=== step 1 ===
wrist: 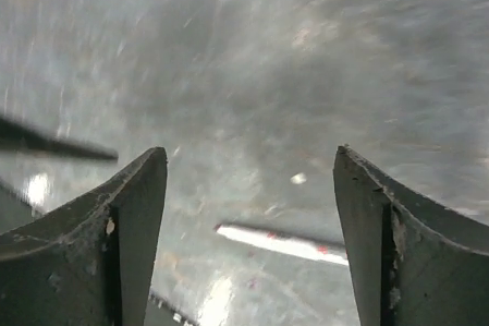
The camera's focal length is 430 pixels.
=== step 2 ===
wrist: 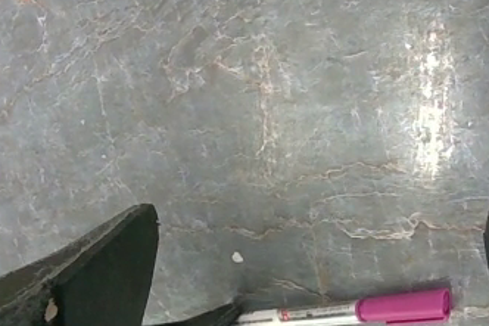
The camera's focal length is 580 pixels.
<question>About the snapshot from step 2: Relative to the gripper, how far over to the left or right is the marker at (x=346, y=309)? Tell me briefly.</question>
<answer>Estimate: 11 millimetres to the right.</answer>
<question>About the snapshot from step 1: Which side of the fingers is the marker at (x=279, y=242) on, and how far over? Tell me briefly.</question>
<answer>Estimate: 19 millimetres to the right.</answer>
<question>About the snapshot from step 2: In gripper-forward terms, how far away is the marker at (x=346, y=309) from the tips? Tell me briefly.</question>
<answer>34 millimetres in the pointing direction.</answer>
